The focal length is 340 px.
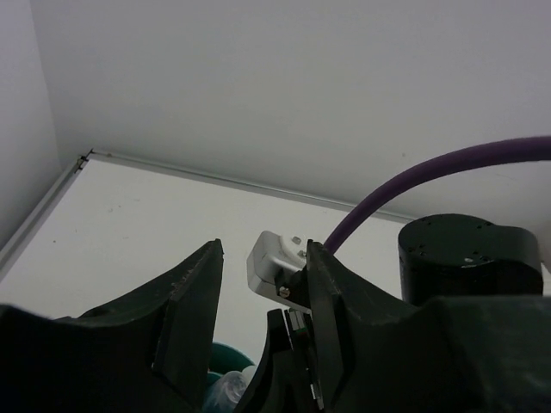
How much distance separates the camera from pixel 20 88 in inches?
22.54

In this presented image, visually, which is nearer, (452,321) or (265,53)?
(452,321)

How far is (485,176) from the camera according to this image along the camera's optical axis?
0.81 metres

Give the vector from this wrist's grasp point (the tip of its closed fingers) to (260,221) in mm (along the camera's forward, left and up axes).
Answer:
(524, 30, -10)

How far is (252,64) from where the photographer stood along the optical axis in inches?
24.76

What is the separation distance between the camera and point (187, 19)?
576 millimetres

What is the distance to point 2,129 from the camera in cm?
54.5

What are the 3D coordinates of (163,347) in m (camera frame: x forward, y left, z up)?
(0.076, 0.026, -0.032)

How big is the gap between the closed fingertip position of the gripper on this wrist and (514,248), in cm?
12.0

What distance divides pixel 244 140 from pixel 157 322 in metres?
0.68

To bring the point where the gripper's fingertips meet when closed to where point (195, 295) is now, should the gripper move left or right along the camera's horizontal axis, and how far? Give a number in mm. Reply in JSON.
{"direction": "left", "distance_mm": 19}

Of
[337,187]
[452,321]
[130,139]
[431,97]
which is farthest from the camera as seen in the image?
[337,187]

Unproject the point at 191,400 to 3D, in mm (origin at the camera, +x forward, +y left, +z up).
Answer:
(99, 26, -57)

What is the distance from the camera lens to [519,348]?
31 mm

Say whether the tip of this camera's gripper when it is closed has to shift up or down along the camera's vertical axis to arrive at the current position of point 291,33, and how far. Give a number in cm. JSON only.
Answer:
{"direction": "up", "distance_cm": 32.7}

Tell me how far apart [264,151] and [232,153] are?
0.240ft

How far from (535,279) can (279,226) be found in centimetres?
53.6

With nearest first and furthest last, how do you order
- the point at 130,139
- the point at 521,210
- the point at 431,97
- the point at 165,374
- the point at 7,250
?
the point at 165,374 → the point at 7,250 → the point at 431,97 → the point at 130,139 → the point at 521,210

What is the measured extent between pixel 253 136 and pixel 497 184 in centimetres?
61.2

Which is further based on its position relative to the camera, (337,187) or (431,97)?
(337,187)

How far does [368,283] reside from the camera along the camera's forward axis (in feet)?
0.31

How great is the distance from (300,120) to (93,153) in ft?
1.50

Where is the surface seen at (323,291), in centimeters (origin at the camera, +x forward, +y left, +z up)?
(9.9, -1.3, -2.5)

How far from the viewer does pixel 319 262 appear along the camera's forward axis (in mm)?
114

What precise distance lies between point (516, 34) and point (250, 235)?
1.982ft

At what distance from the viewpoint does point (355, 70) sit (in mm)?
640

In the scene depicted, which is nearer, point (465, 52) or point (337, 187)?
point (465, 52)
